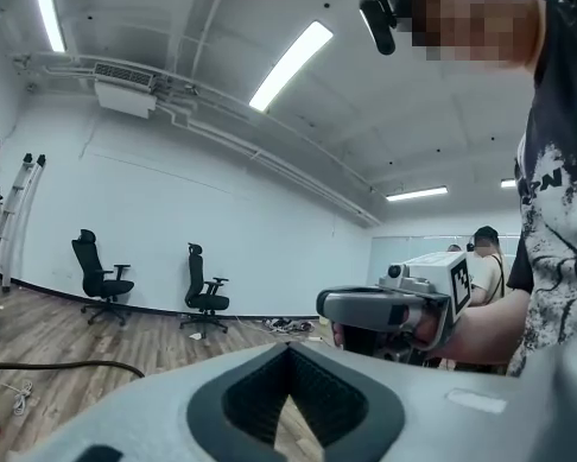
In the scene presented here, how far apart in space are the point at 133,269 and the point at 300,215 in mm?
3093

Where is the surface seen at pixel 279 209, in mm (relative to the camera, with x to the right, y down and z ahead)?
(-168, -413, 3472)

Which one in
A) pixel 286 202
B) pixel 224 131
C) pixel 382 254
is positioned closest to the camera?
pixel 224 131

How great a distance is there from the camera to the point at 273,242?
3.332 meters

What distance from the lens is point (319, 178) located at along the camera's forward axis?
3.697m

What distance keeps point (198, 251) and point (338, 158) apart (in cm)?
350.2

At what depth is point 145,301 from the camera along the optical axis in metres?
2.053

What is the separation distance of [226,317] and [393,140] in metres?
4.412

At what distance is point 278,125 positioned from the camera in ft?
9.598

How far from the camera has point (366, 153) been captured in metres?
3.639

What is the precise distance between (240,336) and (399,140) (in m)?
4.290

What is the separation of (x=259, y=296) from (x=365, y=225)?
3.660 meters

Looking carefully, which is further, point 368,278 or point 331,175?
point 368,278

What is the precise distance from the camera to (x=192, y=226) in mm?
2574

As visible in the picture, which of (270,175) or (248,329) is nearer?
(248,329)

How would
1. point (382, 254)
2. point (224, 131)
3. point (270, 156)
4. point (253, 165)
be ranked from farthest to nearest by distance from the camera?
point (382, 254)
point (253, 165)
point (270, 156)
point (224, 131)

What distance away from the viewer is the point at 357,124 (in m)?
2.941

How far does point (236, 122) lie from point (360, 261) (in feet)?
14.439

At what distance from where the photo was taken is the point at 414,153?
317.4cm

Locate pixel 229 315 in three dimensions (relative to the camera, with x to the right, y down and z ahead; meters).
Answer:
(-0.998, 1.409, 2.742)

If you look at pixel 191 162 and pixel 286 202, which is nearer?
pixel 191 162

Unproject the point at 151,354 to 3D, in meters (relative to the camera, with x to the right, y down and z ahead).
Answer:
(-1.296, 1.116, 1.191)

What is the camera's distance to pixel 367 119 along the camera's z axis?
277.5 centimetres
